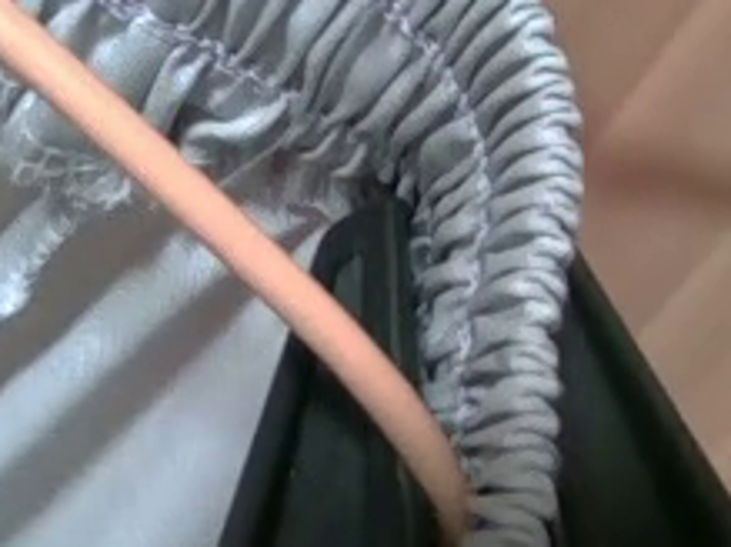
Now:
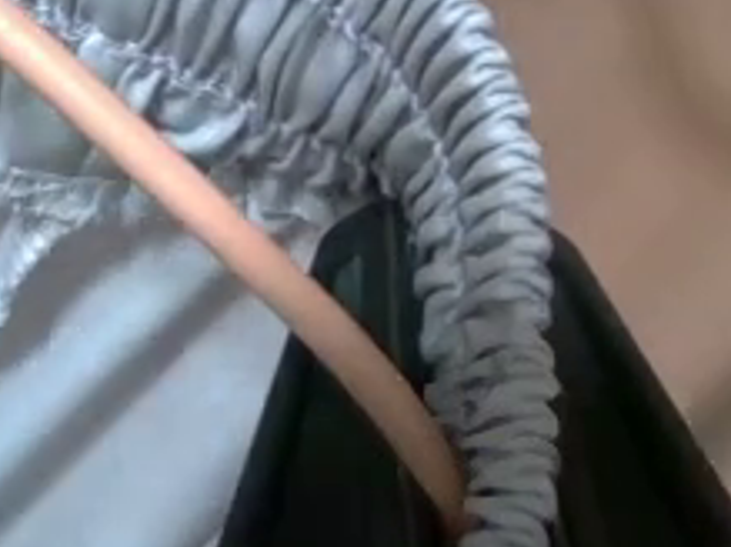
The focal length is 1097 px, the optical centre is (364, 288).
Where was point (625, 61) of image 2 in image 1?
out of view
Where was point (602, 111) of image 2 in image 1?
out of view
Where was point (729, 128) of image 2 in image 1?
out of view
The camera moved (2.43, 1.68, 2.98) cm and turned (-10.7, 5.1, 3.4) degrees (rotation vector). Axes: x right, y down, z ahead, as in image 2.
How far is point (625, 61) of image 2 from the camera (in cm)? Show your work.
Match in image 1: out of view, so can't triangulate
Depth ≈ 68.5 cm
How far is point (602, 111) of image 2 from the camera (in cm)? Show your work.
Match in image 1: out of view, so can't triangulate
Depth ≈ 70.8 cm
